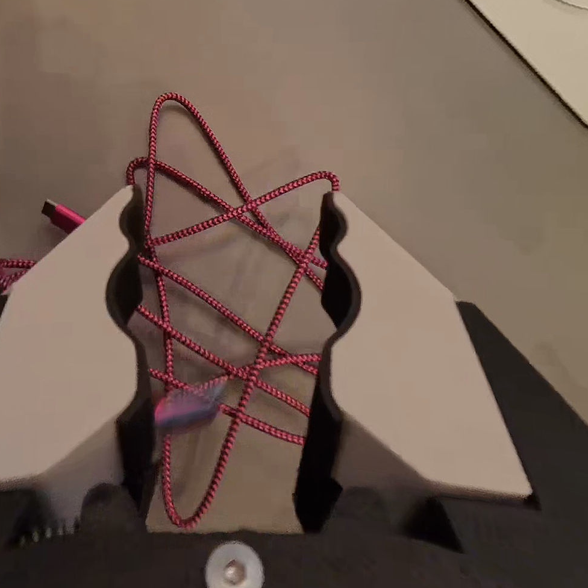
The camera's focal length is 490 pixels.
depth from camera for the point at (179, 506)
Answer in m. The camera is 0.214 meters from the point at (179, 506).
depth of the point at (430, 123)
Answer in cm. 27.6 centimeters from the camera.
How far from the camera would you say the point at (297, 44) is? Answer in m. 0.269 meters.
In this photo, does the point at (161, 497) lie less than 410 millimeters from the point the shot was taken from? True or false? True
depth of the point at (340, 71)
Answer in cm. Depth: 27.1 centimeters.
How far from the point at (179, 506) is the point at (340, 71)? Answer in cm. Somewhere around 23.8 centimeters.
